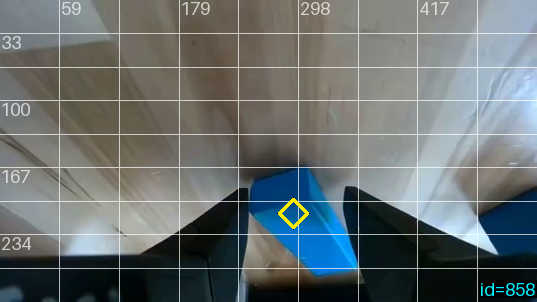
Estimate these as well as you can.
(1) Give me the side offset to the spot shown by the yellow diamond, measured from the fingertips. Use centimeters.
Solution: It's 0.4cm left.
